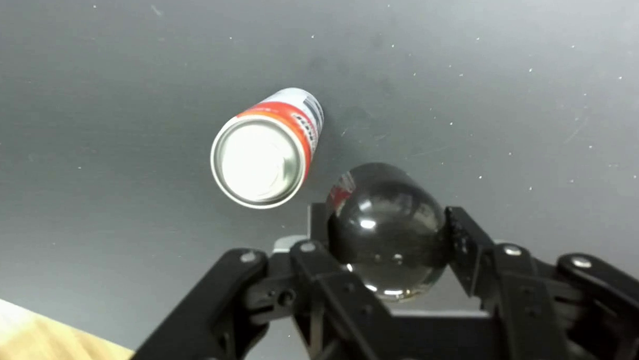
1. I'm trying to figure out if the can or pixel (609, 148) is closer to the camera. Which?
can
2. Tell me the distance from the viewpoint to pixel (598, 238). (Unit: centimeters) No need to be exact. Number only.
36
